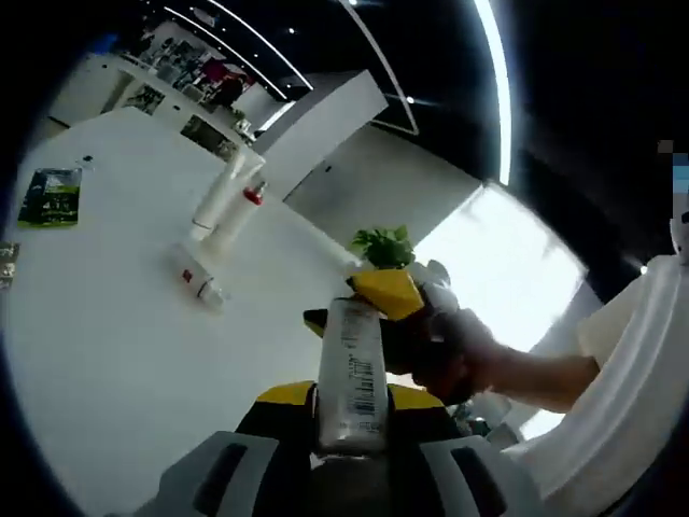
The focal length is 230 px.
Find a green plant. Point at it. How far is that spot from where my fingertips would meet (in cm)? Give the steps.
Where the fingertips would meet: pixel (348, 369), depth ≈ 12.4 cm
Green plant: pixel (385, 248), depth ≈ 110.4 cm
Ahead = object depth - fingertip depth = 110.4 - 12.4 = 98.0 cm
Right of the fingertips ≈ 16.4 cm
Down from the fingertips ≈ -21.3 cm
Total distance = sqrt(ahead^2 + right^2 + down^2) = sqrt(98.0^2 + 16.4^2 + (-21.3)^2) = 101.6 cm
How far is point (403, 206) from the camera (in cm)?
275.2
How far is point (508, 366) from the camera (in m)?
0.20
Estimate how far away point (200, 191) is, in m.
0.48
